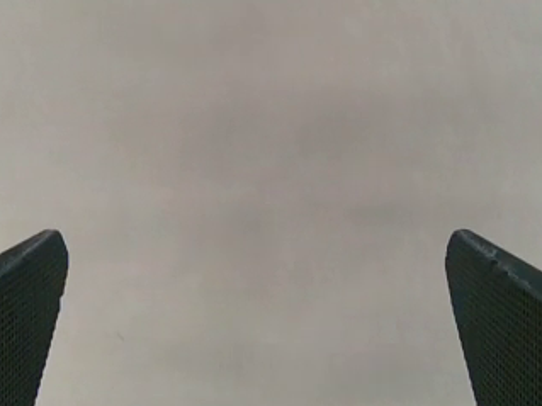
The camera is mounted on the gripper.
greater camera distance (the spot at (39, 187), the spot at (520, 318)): spot at (39, 187)
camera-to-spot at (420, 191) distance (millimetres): 248
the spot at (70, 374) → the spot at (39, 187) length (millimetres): 80
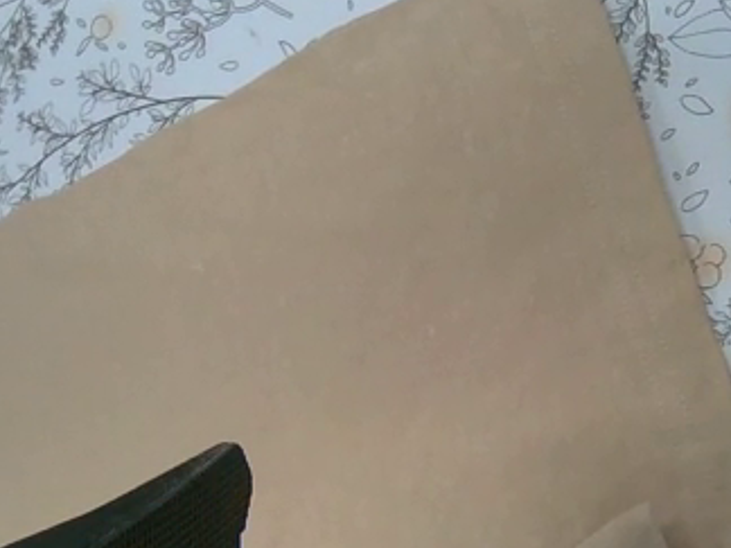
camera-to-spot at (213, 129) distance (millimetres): 327
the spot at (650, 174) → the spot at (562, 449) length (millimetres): 87
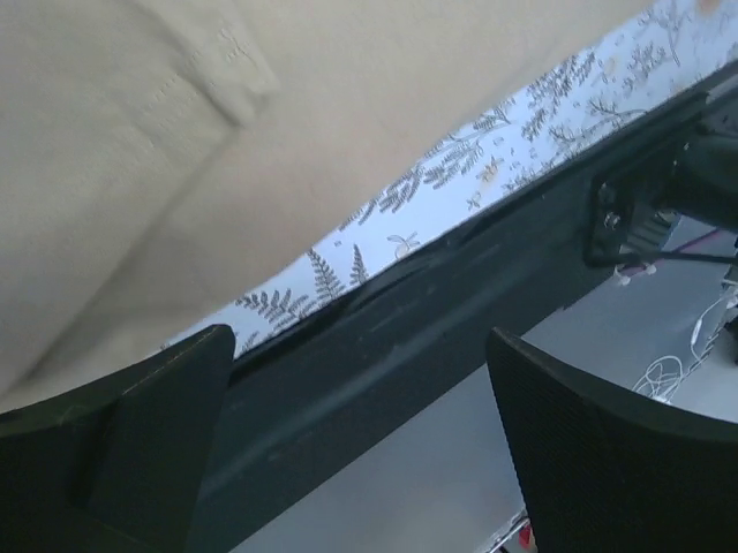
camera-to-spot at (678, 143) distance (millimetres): 324
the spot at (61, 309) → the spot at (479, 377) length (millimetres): 282
